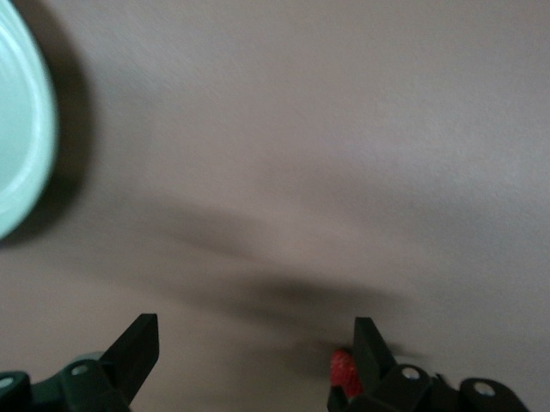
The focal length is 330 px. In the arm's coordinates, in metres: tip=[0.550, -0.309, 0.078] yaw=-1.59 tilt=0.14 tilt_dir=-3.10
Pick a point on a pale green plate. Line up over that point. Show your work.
Pale green plate: at (27, 107)
Where the gripper would land: (262, 267)
Gap right in the picture ≈ -0.147 m
Gap up in the picture ≈ 0.117 m
Picture right, in the arm's axes = (cos(yaw), sin(yaw)) = (cos(-1.59), sin(-1.59)) = (-0.019, -1.000)
Picture up, in the arm's axes = (-sin(yaw), cos(yaw)) = (1.000, -0.019)
Move = gap right × picture right + gap up × picture up = -0.147 × (-0.019, -1.000) + 0.117 × (1.000, -0.019) = (0.120, 0.145) m
Goal = tip + move = (0.550, -0.309) + (0.120, 0.145) = (0.670, -0.164) m
Length of the move = √(0.120² + 0.145²) = 0.188 m
Lined up to begin with (within 0.02 m)? 0.188 ≥ 0.02, so no
